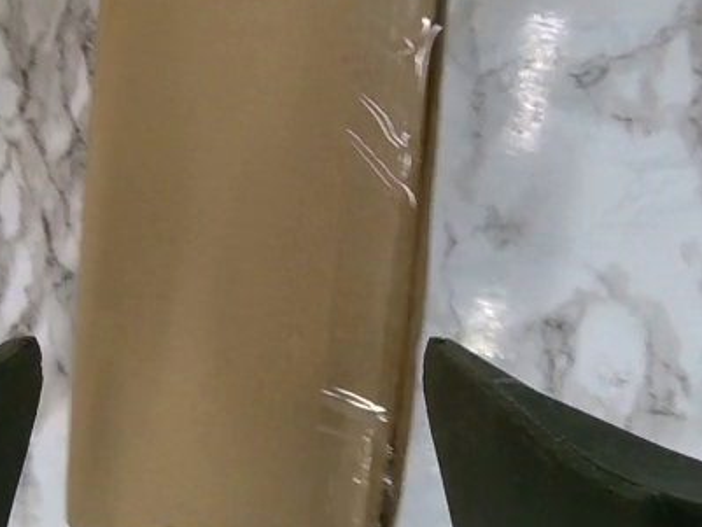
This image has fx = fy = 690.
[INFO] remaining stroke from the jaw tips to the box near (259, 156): 0.07 m
